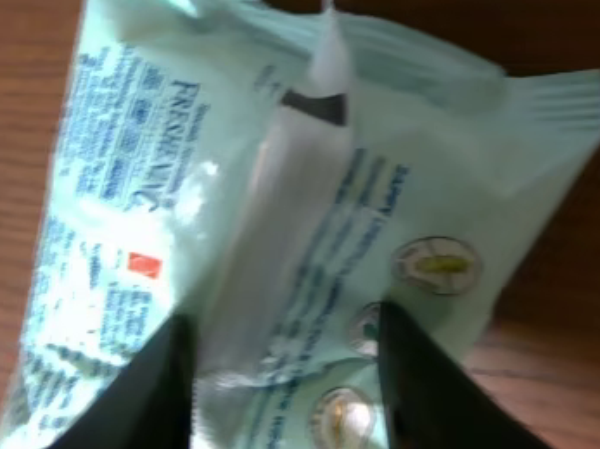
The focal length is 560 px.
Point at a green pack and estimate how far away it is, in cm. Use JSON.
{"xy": [312, 166], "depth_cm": 8.0}
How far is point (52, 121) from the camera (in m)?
0.12
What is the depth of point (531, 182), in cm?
8.6
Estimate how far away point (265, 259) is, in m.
0.08
